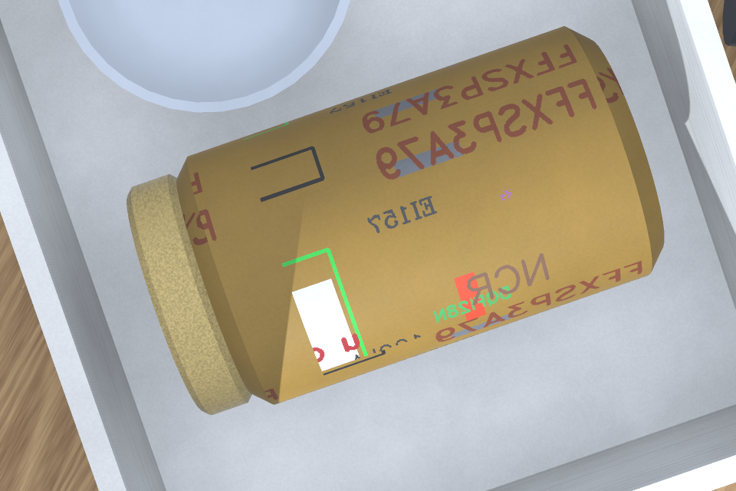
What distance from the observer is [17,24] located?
58.2 centimetres

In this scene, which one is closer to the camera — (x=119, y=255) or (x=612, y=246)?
(x=612, y=246)

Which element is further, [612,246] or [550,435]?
[550,435]

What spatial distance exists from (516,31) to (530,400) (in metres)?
0.115

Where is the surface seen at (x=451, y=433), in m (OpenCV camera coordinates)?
(0.026, 0.059, 0.589)

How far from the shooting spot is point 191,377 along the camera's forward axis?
52.0 centimetres

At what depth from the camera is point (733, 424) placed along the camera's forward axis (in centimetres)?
56.0

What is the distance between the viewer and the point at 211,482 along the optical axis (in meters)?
0.588

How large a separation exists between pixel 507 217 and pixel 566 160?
0.022 m

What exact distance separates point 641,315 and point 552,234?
0.086 meters

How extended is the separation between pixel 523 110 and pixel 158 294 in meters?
0.111

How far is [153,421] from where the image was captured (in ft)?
1.926

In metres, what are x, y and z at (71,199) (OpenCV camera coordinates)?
(-0.092, -0.014, 0.584)

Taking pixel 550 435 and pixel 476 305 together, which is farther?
pixel 550 435

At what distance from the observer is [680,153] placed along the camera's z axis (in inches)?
23.08

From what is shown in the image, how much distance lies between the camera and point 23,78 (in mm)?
583

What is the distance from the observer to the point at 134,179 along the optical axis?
584mm

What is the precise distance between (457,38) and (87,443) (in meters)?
0.172

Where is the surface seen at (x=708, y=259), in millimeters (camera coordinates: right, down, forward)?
(106, 4, 588)

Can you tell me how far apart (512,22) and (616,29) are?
0.105ft

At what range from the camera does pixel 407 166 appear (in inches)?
20.17
